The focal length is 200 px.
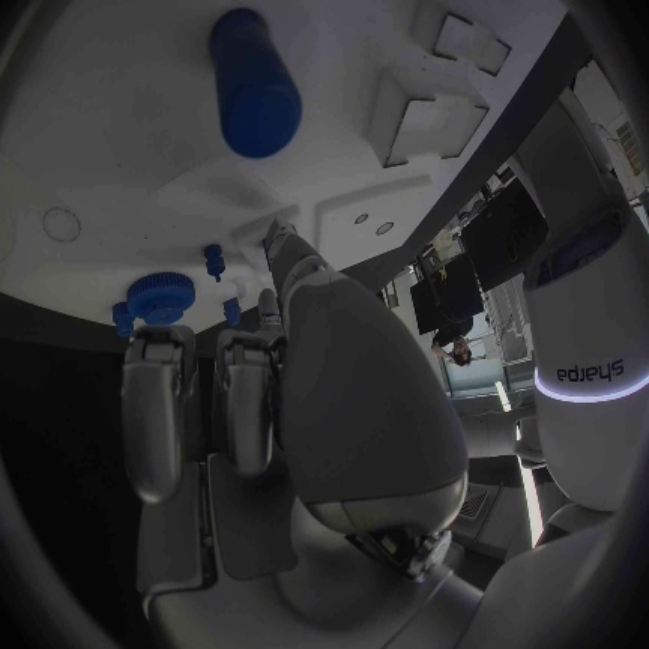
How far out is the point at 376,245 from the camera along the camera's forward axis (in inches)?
10.23

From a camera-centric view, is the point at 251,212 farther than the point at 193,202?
Yes

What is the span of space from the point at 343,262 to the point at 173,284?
0.677 feet

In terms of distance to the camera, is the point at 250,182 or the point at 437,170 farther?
the point at 437,170

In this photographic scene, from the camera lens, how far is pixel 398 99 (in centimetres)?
6.6

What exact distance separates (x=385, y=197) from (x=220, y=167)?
13.1 centimetres

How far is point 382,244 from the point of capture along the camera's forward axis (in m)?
0.26

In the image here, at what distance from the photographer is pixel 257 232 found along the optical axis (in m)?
0.13

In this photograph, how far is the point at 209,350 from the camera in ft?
1.41

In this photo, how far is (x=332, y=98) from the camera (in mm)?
72

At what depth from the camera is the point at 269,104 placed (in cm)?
2.6

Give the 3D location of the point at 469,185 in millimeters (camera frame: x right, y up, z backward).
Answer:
(197, 145, -205)

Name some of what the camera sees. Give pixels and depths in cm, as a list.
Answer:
- blue gear (158, 293): 12.3 cm

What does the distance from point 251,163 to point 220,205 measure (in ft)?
0.10

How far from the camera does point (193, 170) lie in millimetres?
72

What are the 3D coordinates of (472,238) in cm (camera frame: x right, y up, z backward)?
(88.6, 39.6, -97.5)

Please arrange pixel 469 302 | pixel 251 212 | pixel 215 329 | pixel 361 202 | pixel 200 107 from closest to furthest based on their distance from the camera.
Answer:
pixel 200 107 → pixel 251 212 → pixel 361 202 → pixel 215 329 → pixel 469 302

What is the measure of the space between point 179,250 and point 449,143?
0.19 m
